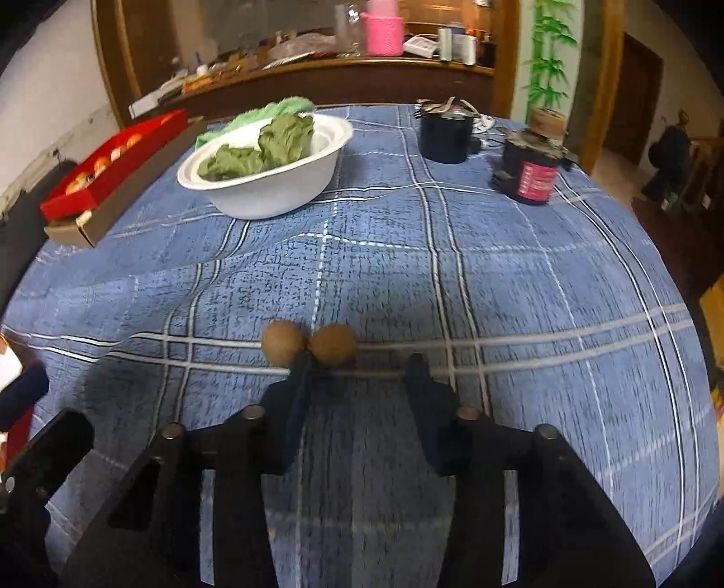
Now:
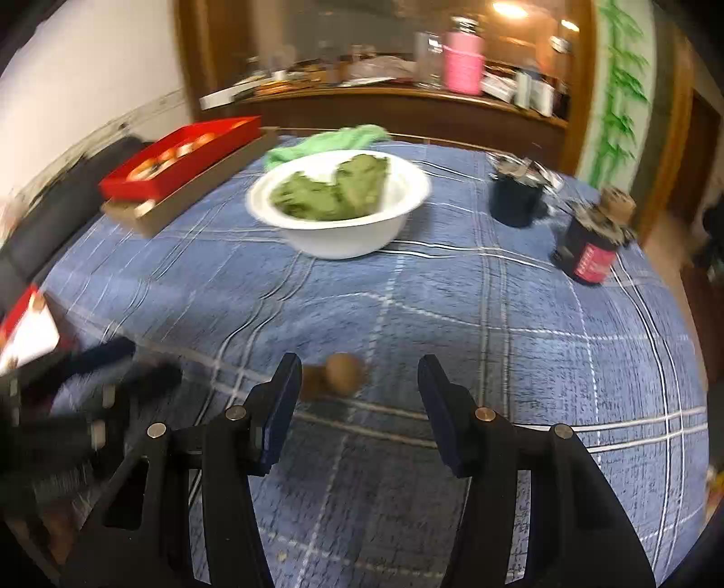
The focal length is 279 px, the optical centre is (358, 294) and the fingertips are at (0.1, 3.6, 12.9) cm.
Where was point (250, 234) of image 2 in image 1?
[186, 215]
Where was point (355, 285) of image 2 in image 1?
[292, 233]
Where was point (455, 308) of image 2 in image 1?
[398, 234]
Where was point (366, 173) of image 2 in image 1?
[289, 130]
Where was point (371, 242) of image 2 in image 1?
[302, 194]
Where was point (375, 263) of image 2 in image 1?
[311, 214]
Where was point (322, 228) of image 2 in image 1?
[249, 181]
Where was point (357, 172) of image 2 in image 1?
[279, 131]
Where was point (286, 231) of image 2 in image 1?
[216, 195]
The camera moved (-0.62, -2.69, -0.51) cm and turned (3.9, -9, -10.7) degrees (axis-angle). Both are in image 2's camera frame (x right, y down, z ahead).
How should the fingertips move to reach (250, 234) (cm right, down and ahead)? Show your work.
Match in image 1: (186, 215)
Lens distortion: too large to triangulate
Depth ≈ 26.1 cm
Right of the camera ≈ -10.9 cm
Down from the camera ≈ -6.1 cm
Offset = (right, down, depth) − fingertips = (-10.9, -6.1, 26.1) − (0.1, 3.6, 12.9) = (-11.0, -9.7, 13.2) cm
Between the fingers? no
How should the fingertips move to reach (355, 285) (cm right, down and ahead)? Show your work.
Match in image 1: (292, 233)
Lens distortion: small
Without the rotation = (292, 233) rotated by (-3.9, 9, 10.7) degrees = (348, 247)
Parallax in y = 247 − 285 = -38 px
Pixels from centre = 247 − 294 = -47 px
Depth = (focal length × move down − pixels from centre × move ahead) ÷ parallax = (279 × (-2.69) − (-47) × (-0.51)) ÷ (-38) = (-750.51 − 23.97) ÷ (-38) = -774.48 ÷ (-38) = 20.4 cm
Right of the camera = (x − centre x) × depth ÷ focal length = (355 − 358) × 20.4 ÷ 279 = -0.2 cm
Down from the camera = (y − centre y) × depth ÷ focal length = (285 − 294) × 20.4 ÷ 279 = -0.7 cm
Offset = (right, down, depth) − fingertips = (-0.2, -0.7, 20.4) − (0.1, 3.6, 12.9) = (-0.3, -4.3, 7.5) cm
Between the fingers? no
